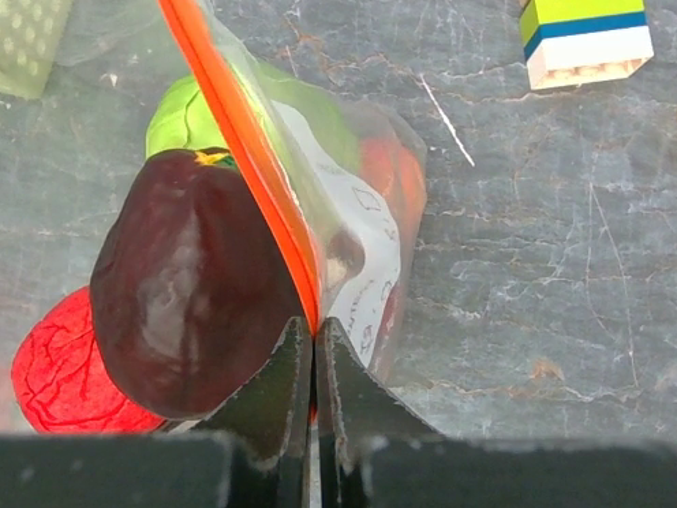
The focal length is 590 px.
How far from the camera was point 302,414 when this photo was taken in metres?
0.089

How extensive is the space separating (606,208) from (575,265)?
0.042m

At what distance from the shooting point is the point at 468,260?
1.213ft

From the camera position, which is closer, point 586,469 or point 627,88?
point 586,469

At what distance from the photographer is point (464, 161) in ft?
1.238

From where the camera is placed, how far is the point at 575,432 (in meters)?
0.357

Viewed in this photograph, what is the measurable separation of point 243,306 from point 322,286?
42 millimetres

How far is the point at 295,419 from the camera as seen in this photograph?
0.085 metres

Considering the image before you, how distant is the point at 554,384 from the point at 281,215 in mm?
288

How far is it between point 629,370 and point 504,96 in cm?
18.7

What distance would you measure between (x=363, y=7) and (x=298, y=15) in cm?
4.3

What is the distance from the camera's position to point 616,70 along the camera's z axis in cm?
37.5

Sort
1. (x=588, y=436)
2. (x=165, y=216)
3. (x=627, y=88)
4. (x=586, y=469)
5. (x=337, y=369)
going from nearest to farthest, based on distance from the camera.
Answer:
(x=586, y=469)
(x=337, y=369)
(x=165, y=216)
(x=588, y=436)
(x=627, y=88)

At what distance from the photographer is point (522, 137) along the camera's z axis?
379 mm

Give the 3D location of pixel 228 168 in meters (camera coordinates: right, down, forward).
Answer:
(-0.033, -0.025, 0.175)

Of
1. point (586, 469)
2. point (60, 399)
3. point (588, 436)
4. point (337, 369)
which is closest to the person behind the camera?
point (586, 469)

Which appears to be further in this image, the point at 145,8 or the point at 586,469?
the point at 145,8

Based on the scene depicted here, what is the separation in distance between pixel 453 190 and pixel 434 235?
0.031m

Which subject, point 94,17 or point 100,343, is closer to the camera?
point 100,343

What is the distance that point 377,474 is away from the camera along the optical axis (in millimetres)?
33

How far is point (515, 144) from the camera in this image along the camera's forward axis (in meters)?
0.379

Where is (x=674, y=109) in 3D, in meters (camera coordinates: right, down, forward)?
(0.215, -0.092, 0.382)

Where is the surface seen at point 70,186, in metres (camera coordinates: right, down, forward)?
(-0.173, -0.044, 0.376)
